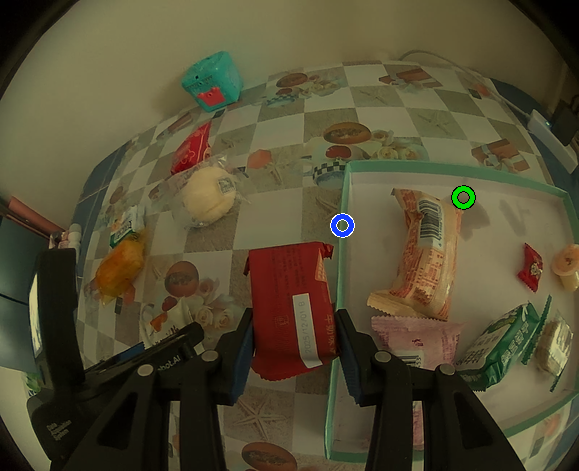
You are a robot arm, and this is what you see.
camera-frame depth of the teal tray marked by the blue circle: 16 cm
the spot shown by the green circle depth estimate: 16 cm
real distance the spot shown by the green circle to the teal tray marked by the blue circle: 13 cm
